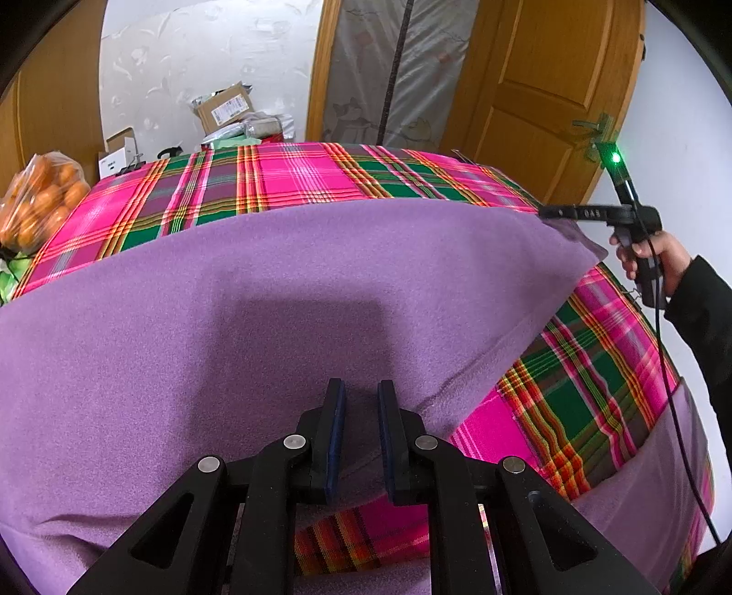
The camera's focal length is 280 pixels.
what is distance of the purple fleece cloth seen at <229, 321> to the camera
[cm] 14.2cm
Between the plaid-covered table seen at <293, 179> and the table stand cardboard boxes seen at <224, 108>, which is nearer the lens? the plaid-covered table
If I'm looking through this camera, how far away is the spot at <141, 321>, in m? 0.127m
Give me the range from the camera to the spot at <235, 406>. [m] 0.114m
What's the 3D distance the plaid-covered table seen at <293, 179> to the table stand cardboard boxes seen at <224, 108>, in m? 0.851m
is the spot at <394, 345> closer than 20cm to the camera yes
